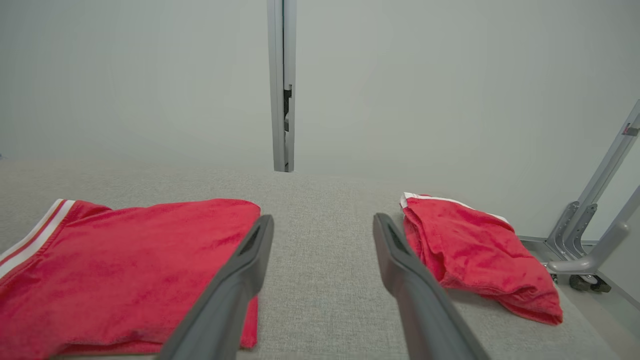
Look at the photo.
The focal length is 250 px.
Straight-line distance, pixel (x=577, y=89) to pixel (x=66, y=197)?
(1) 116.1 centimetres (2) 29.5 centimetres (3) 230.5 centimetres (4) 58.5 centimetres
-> (1) 116.1 centimetres
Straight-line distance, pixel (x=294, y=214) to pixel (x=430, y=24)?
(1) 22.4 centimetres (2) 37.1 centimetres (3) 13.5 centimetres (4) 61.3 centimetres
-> (4) 61.3 centimetres
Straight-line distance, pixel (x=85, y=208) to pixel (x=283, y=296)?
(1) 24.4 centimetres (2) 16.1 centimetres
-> (1) 24.4 centimetres
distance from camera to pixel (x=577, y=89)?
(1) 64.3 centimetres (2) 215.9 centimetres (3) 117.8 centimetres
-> (1) 64.3 centimetres
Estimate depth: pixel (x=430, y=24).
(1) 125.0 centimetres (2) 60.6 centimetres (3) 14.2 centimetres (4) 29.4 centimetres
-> (2) 60.6 centimetres
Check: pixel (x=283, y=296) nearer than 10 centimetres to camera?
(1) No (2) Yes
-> (1) No
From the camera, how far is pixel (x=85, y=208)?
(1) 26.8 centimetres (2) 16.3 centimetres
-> (1) 26.8 centimetres
